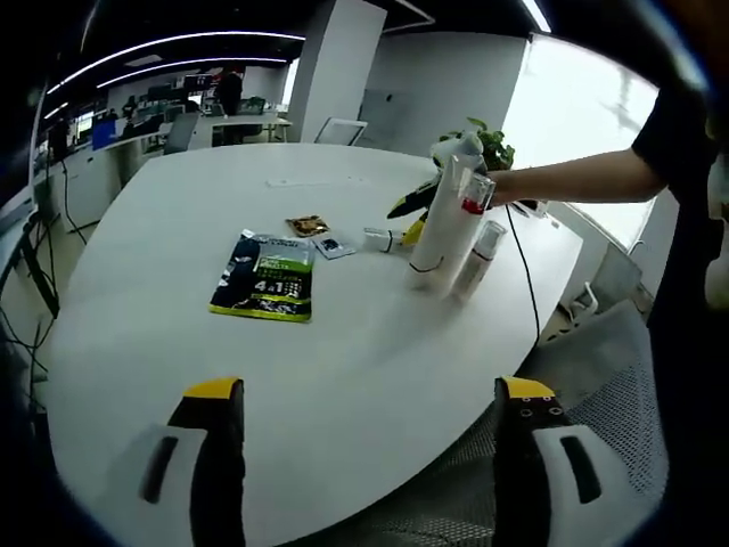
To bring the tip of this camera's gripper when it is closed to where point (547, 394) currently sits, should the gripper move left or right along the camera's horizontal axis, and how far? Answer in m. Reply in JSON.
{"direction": "right", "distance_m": 0.082}

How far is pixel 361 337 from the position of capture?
9.77 inches

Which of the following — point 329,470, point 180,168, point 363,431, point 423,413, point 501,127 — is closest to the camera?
point 329,470

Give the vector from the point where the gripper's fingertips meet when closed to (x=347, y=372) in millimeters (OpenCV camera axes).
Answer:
(-18, 42, 88)

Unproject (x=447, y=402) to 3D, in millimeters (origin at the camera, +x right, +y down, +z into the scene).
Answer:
(76, 128, 204)

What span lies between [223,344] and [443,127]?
3103mm

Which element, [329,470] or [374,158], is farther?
[374,158]

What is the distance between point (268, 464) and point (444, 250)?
1.034 ft

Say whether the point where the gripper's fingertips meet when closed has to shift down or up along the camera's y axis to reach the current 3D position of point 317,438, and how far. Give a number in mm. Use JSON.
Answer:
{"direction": "down", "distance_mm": 81}

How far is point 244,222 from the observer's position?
0.365 meters

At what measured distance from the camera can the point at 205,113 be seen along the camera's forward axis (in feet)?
8.124

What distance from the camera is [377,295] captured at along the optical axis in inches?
12.02

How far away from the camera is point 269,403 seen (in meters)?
0.167

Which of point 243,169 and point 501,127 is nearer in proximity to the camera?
point 243,169

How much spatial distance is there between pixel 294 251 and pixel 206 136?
2.167m

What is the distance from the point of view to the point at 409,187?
2.445 ft

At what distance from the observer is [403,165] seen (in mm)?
1041

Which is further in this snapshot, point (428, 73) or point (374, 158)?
point (428, 73)

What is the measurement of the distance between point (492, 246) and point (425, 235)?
0.283 ft

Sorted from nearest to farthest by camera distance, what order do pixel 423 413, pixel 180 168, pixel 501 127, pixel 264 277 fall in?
pixel 423 413 → pixel 264 277 → pixel 180 168 → pixel 501 127

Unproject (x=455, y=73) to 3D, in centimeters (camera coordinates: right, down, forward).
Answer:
(103.8, -243.9, 205.7)

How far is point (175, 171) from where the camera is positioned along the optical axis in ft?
1.670

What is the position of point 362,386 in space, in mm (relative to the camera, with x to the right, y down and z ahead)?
(-7, 104, 203)

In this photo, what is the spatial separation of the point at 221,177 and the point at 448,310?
0.614m

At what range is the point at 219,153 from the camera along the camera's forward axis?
70.5cm

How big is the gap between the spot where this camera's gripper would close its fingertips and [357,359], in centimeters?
10.7

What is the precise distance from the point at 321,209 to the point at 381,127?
3.370 metres
